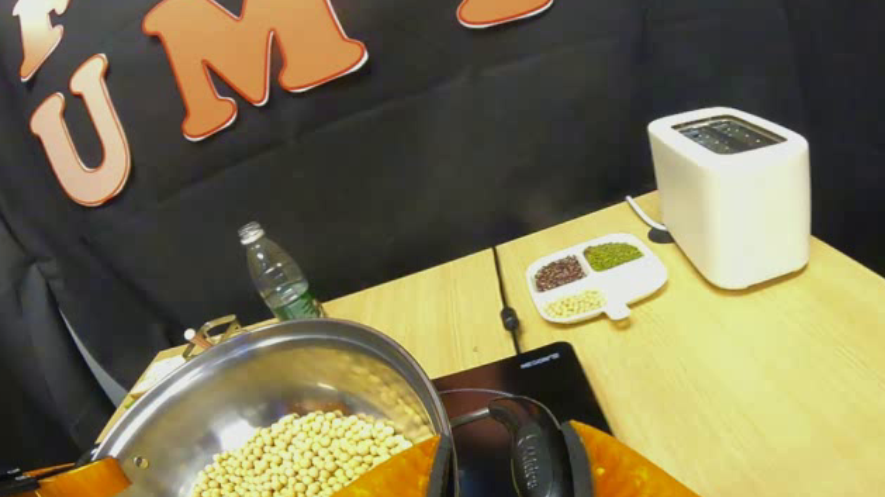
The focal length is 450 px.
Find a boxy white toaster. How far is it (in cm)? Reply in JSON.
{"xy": [730, 194], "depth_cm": 37.6}
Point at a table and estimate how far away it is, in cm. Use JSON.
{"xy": [833, 392], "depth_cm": 26.4}
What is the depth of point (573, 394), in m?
0.34
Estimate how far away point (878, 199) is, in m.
0.69
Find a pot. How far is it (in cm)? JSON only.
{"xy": [256, 406], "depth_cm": 25.5}
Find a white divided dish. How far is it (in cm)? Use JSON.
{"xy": [601, 276], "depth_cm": 54.5}
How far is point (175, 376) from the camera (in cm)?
24.1
